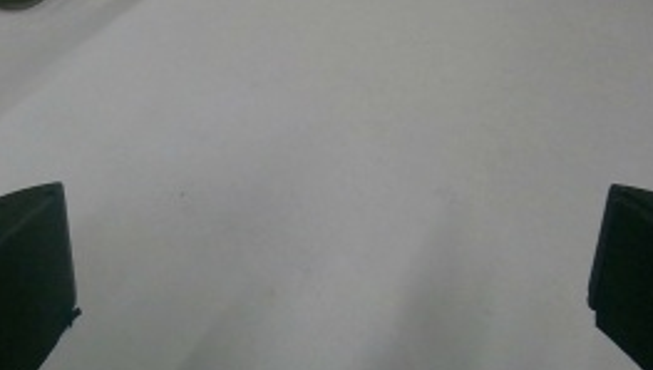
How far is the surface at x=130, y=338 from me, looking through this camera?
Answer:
Its depth is about 13.0 cm.
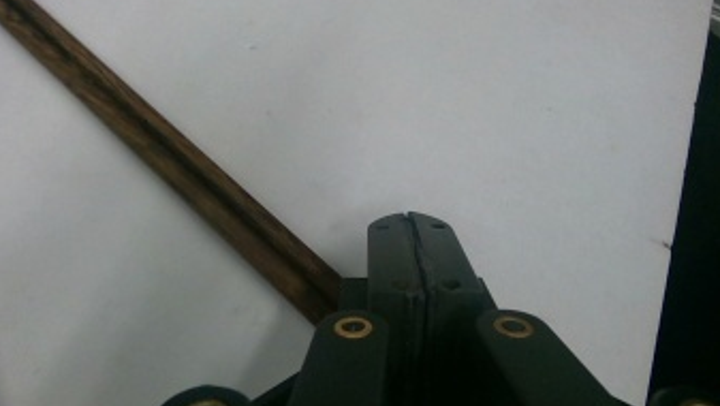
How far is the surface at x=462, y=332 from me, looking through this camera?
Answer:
Its depth is about 7.1 cm.
